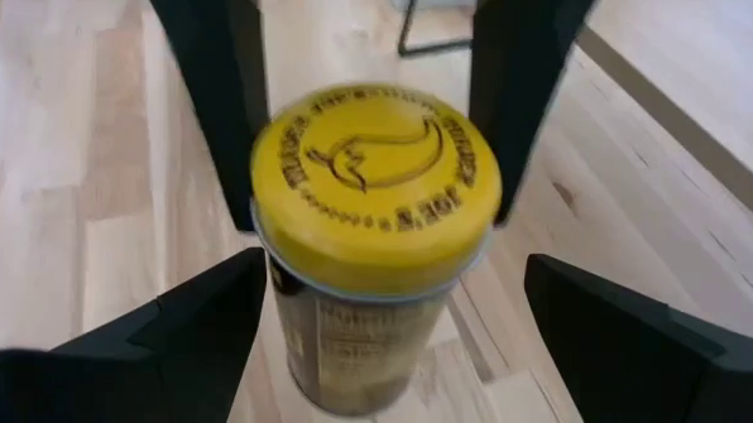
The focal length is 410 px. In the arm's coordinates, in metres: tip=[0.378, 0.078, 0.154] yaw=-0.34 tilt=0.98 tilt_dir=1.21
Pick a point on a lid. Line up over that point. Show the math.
Lid: at (375, 176)
Spot straight below the gripper: (399, 268)
Offset right in the picture ~ -0.009 m
Offset up in the picture ~ -0.003 m
Picture right, in the arm's axes = (cos(yaw), sin(yaw)) = (cos(-0.34), sin(-0.34)) = (0.943, -0.333)
Picture up, in the arm's axes = (-sin(yaw), cos(yaw)) = (0.333, 0.943)
Move = offset right * picture right + offset up * picture up = -0.009 * (0.943, -0.333) + (-0.003) * (0.333, 0.943) = (-0.009, 0.000) m
Target = tip + move = (0.378, 0.078) + (-0.009, 0.000) = (0.369, 0.078) m
Length of the move = sqrt((-0.009)**2 + 0.000**2) = 0.009 m
Lined up already (within 0.02 m)? 0.009 < 0.02, so yes
